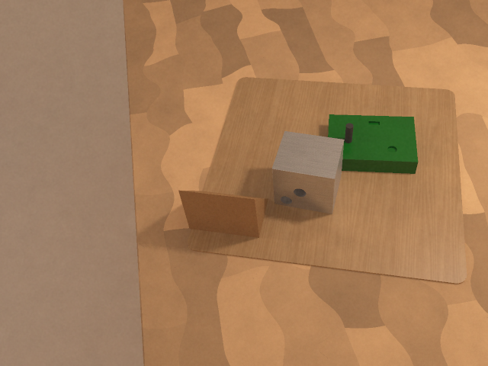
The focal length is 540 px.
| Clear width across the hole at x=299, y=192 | 1.6 centimetres |
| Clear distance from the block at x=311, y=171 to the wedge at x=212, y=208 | 1.0 centimetres |
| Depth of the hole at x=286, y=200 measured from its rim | 1.0 centimetres |
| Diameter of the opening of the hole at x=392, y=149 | 1.2 centimetres |
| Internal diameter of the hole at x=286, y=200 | 1.6 centimetres |
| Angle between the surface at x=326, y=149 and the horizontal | 0 degrees |
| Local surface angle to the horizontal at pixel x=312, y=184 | 90 degrees |
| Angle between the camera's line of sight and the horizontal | 50 degrees |
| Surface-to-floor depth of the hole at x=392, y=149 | 0.4 centimetres |
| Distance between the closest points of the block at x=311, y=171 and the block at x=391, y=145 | 0.7 centimetres |
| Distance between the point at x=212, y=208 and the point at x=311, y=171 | 12.9 centimetres |
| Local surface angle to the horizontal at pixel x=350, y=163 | 90 degrees |
